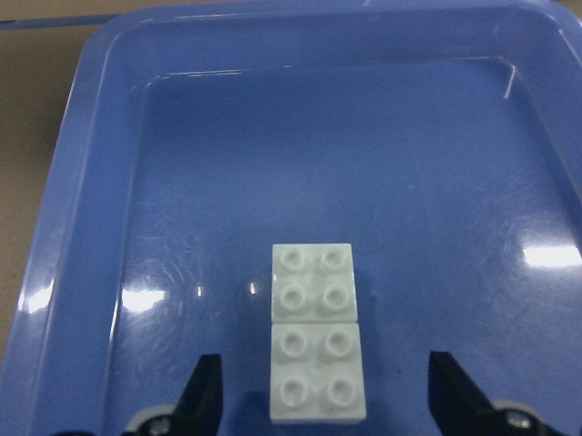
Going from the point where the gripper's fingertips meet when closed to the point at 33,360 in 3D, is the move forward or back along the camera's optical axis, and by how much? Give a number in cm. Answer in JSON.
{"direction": "back", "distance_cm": 2.1}

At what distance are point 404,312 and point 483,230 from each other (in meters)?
0.057

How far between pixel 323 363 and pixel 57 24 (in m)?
0.275

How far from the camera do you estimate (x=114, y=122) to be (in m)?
0.209

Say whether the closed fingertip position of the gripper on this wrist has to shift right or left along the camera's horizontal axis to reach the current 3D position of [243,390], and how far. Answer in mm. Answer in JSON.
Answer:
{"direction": "left", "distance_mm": 31}

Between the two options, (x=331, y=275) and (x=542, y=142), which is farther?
(x=542, y=142)

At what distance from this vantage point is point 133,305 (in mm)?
177

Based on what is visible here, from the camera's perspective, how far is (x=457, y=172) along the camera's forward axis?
8.31 inches

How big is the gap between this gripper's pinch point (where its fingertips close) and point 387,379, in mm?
25

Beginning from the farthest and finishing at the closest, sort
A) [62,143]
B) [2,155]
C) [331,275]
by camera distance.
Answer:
[2,155] > [62,143] > [331,275]

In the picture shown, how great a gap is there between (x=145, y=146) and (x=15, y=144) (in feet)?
0.234

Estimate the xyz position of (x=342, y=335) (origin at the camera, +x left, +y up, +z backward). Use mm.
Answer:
(-17, -43, -151)

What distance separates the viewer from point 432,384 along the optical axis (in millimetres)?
146

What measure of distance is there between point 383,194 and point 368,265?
0.038 m

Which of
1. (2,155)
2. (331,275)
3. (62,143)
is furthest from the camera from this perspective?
(2,155)

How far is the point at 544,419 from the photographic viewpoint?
0.506 ft

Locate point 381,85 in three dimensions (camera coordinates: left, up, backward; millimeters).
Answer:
(-49, 75, -243)

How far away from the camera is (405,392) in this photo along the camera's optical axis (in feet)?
0.524

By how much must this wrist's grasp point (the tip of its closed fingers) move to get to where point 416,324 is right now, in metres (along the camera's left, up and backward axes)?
(-0.038, 0.015, -0.013)

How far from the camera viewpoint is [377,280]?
182mm

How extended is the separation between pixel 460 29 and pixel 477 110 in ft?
0.164

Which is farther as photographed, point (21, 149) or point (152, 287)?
point (21, 149)

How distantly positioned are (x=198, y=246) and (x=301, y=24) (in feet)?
0.445

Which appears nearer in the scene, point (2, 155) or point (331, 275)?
point (331, 275)

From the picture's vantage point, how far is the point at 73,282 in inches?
6.28

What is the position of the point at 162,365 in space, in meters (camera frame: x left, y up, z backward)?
(0.053, -0.059, -0.165)

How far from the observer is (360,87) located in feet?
0.794
